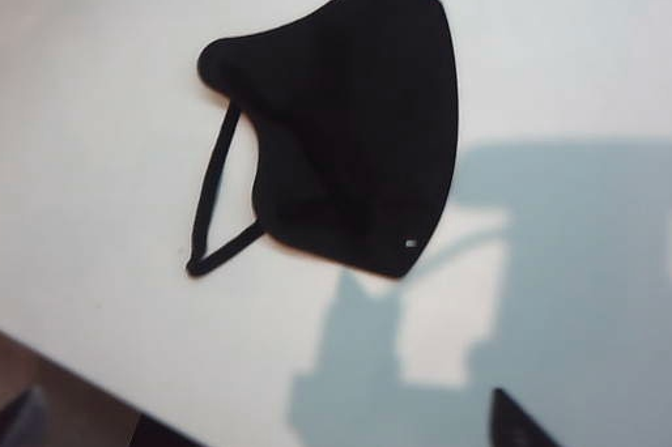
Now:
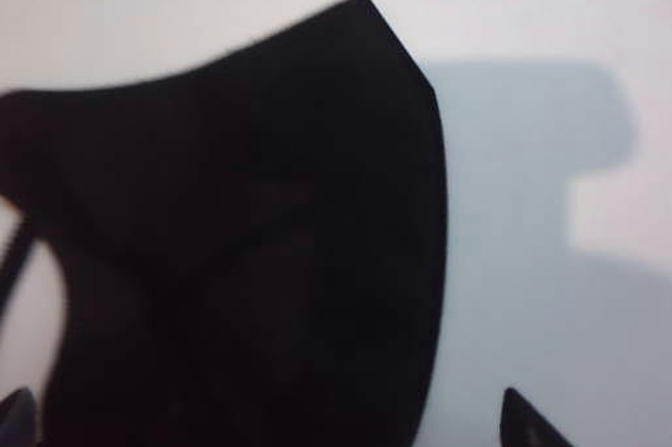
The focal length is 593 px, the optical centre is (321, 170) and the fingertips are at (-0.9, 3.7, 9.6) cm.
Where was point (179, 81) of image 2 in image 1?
[303, 21]
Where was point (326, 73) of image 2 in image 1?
[381, 4]
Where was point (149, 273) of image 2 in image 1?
[301, 120]
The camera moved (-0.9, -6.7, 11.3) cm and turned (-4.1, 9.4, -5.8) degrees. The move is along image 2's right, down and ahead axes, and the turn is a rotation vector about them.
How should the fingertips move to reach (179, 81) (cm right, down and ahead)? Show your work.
Match in image 1: (303, 21)
Lens distortion: small
With the camera's turn undone = (303, 21) rotated by (4.1, -9.4, 5.8) degrees = (221, -34)
Parallax in y = -34 - 81 = -115 px
Pixels from centre = -34 - 170 = -204 px
Depth = (focal length × move down - pixels from centre × move ahead) / parallax = (593 × (-6.7) - (-204) × 11.3) / (-115) = (-3973.1 - (-2305.2)) / (-115) = -1667.9 / (-115) = 14.5 cm
Right of the camera = (x - centre x) × depth / focal length = (179 - 321) × 14.5 / 593 = -3.5 cm
Down from the camera = (y - centre y) × depth / focal length = (81 - 170) × 14.5 / 593 = -2.2 cm
From the fingertips = (right, down, depth) - fingertips = (-3.5, -2.2, 14.5) - (-0.9, 3.7, 9.6) = (-2.6, -5.9, 4.9) cm
Is that point where the fingertips would close? no
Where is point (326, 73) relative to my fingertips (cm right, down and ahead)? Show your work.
Match in image 1: (381, 4)
Lens distortion: small
With the camera's turn undone = (381, 4) rotated by (4.1, -9.4, 5.8) degrees = (303, -40)
Parallax in y = -40 - 73 = -113 px
Pixels from centre = -40 - 170 = -210 px
Depth = (focal length × move down - pixels from centre × move ahead) / parallax = (593 × (-6.7) - (-210) × 11.3) / (-113) = (-3973.1 - (-2373)) / (-113) = -1600.1 / (-113) = 14.2 cm
Right of the camera = (x - centre x) × depth / focal length = (326 - 321) × 14.2 / 593 = 0.1 cm
Down from the camera = (y - centre y) × depth / focal length = (73 - 170) × 14.2 / 593 = -2.3 cm
From the fingertips = (right, down, depth) - fingertips = (0.1, -2.3, 14.2) - (-0.9, 3.7, 9.6) = (1.0, -6.0, 4.6) cm
Is that point where the fingertips would close? no
